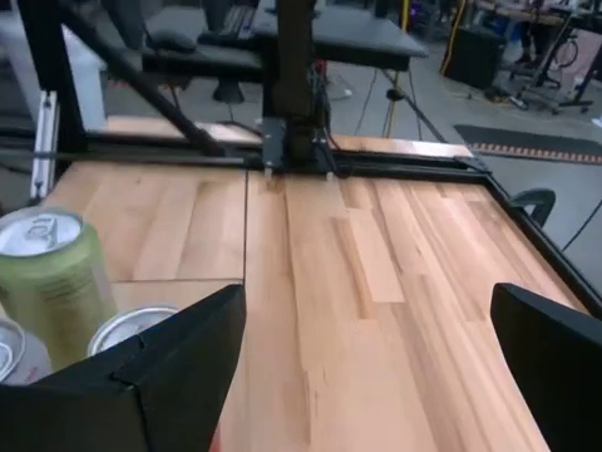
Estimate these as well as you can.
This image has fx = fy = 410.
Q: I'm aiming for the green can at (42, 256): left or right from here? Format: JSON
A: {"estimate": "left"}
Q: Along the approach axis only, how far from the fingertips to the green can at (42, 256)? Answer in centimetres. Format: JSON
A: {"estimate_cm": 13.0}
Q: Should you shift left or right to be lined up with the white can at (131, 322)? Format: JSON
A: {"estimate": "left"}
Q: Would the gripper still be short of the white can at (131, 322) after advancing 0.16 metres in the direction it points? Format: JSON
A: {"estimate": false}
